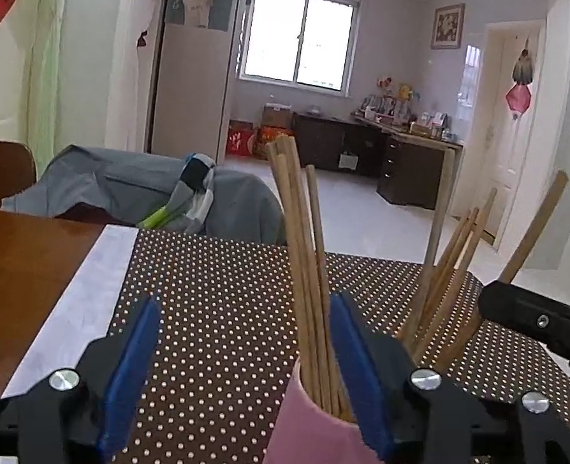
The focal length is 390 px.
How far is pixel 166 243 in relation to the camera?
557 mm

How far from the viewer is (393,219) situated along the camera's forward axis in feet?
11.208

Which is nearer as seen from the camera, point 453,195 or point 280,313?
point 280,313

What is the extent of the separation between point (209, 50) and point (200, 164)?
9.971 ft

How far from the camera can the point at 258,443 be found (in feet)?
0.902

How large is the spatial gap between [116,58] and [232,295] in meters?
1.901

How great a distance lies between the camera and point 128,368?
0.084 metres

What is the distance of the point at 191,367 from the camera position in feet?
1.118

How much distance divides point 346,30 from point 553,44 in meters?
2.801

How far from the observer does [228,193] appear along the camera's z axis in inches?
27.33

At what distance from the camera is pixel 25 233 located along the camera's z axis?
491 millimetres

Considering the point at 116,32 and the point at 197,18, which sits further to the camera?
the point at 197,18

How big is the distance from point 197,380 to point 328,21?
16.428 feet

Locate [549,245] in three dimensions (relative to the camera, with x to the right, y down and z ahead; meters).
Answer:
(2.270, 0.155, 2.808)

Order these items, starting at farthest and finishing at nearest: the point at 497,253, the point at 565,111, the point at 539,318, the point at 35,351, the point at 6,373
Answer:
the point at 497,253 > the point at 565,111 > the point at 35,351 > the point at 6,373 > the point at 539,318

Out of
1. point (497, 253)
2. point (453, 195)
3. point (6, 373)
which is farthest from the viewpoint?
point (453, 195)

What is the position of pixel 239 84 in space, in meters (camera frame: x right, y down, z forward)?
(-0.539, -1.807, 4.570)

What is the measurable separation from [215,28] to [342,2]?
2086 millimetres

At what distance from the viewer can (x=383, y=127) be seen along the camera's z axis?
410.4 centimetres

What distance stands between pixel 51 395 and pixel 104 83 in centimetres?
220.1

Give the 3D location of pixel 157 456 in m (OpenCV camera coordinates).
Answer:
(-0.086, 0.164, 0.240)

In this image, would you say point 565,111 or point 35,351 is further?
point 565,111

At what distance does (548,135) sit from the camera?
2.519m
